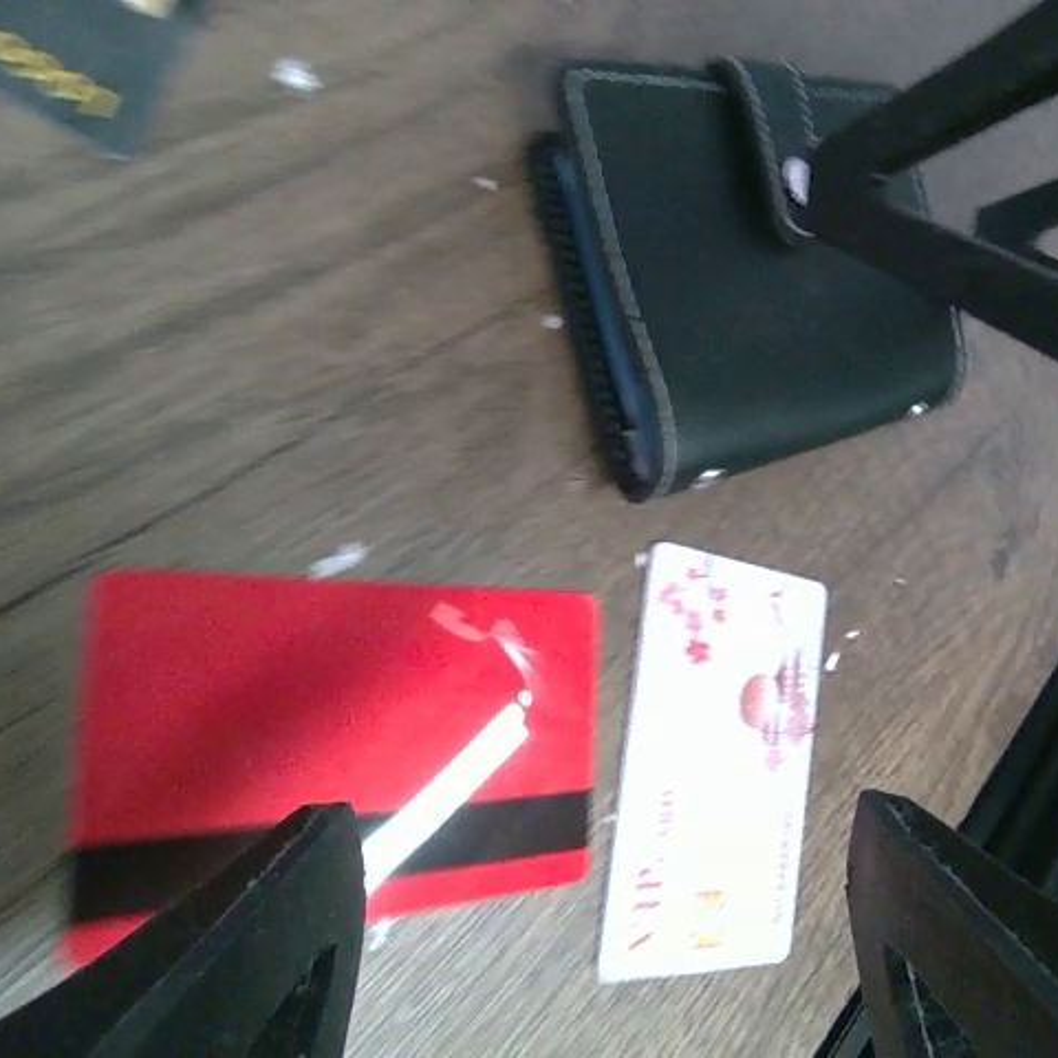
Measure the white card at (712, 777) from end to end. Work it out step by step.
Real size ≈ 8.7 cm
Endpoints: (691, 975), (737, 561)
Size in pixels = √((737 - 691)² + (975 - 561)²) = 417 px
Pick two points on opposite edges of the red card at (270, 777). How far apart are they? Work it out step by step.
Real size ≈ 8.5 cm
Endpoints: (74, 767), (589, 794)
Size in pixels = √((589 - 74)² + (794 - 767)²) = 516 px
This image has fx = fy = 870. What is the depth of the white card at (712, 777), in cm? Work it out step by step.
Depth = focal length × real size / size in pixels = 870 × 8.7 / 417 = 18.2 cm
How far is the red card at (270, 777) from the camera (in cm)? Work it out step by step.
Depth = focal length × real size / size in pixels = 870 × 8.5 / 516 = 14.3 cm
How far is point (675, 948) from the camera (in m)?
0.17
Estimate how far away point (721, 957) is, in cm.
18.2
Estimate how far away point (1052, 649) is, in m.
0.27
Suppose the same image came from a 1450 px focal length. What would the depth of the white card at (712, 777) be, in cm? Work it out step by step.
Depth = focal length × real size / size in pixels = 1450 × 8.7 / 417 = 30.3 cm
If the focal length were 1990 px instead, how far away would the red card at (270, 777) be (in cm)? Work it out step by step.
Depth = focal length × real size / size in pixels = 1990 × 8.5 / 516 = 32.8 cm
